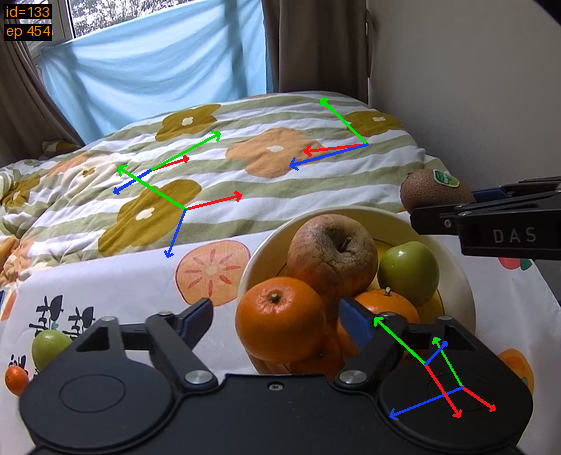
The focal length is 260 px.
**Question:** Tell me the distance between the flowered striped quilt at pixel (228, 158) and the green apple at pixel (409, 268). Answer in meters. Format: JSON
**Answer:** {"value_m": 0.652}

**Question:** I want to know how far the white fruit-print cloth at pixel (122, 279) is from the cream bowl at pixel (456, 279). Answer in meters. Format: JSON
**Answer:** {"value_m": 0.343}

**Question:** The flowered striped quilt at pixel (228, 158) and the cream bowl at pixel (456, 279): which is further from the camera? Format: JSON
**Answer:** {"value": "flowered striped quilt"}

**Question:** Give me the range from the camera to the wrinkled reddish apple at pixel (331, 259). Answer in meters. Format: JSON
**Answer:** {"value_m": 0.178}

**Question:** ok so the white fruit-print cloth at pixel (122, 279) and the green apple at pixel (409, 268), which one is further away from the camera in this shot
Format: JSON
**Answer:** {"value": "white fruit-print cloth"}

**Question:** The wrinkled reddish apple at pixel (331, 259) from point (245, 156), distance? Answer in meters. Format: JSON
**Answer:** {"value_m": 0.624}

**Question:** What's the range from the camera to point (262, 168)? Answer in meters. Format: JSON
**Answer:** {"value_m": 0.681}

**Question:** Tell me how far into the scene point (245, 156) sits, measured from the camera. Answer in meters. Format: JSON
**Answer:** {"value_m": 0.729}

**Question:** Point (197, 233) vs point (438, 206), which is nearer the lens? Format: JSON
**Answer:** {"value": "point (438, 206)"}

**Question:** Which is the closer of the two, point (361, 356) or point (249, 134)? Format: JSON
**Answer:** {"value": "point (361, 356)"}

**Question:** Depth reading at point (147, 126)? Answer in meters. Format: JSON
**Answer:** {"value_m": 0.968}

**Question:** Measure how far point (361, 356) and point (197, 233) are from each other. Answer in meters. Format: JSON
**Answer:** {"value_m": 0.499}

